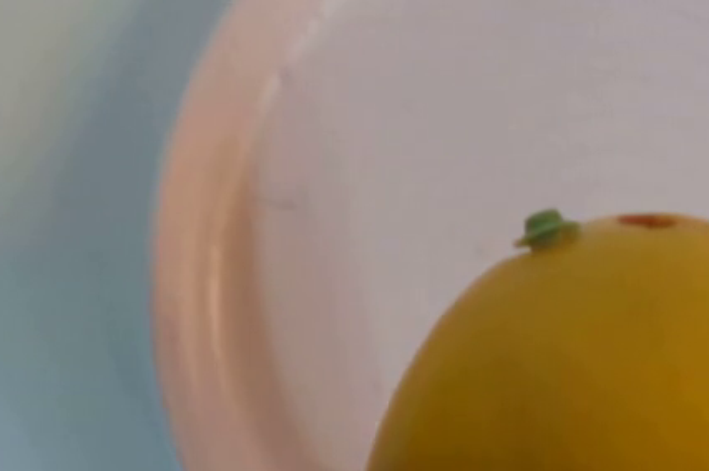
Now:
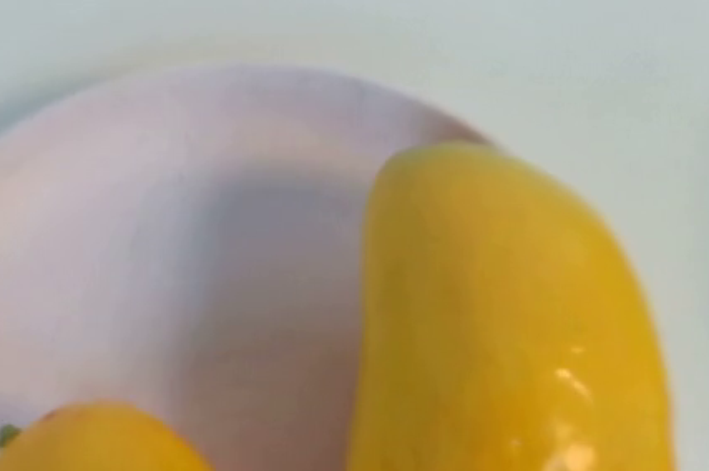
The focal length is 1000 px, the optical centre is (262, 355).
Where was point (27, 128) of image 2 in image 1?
out of view
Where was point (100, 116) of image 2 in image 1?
out of view
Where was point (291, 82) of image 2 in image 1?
out of view
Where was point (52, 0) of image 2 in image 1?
out of view
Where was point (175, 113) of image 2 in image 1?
out of view
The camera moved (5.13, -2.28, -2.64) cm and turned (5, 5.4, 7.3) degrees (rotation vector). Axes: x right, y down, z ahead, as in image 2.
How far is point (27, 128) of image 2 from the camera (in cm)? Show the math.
In image 1: out of view, so can't triangulate
Depth ≈ 21.9 cm
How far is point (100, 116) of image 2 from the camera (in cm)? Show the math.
In image 1: out of view, so can't triangulate
Depth ≈ 22.2 cm
